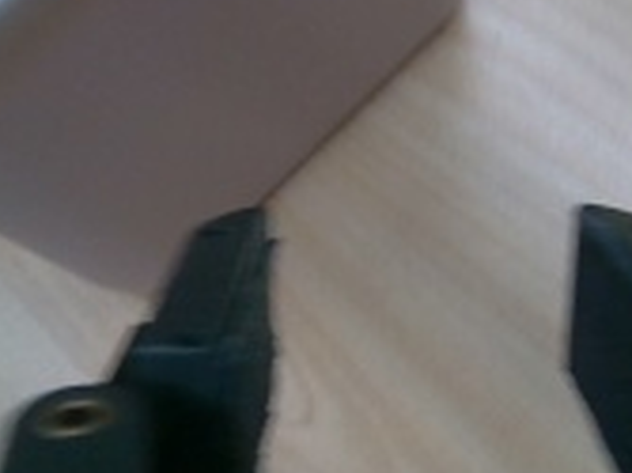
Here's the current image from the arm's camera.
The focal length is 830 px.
Query: Where along the depth axis is the surface at (x=270, y=88), counting from the camera?
Result: 20.1 centimetres.
Query: Depth of the surface at (x=104, y=429) from the viewer?
Result: 6.8 centimetres.
Query: For the log: distance between the surface at (x=270, y=88) and the surface at (x=350, y=266)?
Result: 6.1 centimetres.
Query: How far from the camera would you say the surface at (x=160, y=62) is?
Result: 16.3 centimetres.
Query: How far away from the viewer does the surface at (x=126, y=247) sit?
Result: 20.9 centimetres.
Query: which is deeper the surface at (x=592, y=372) or the surface at (x=414, y=247)
Result: The surface at (x=414, y=247).
Query: distance from the surface at (x=126, y=247) to the surface at (x=104, y=429)?
Result: 14.5 centimetres.
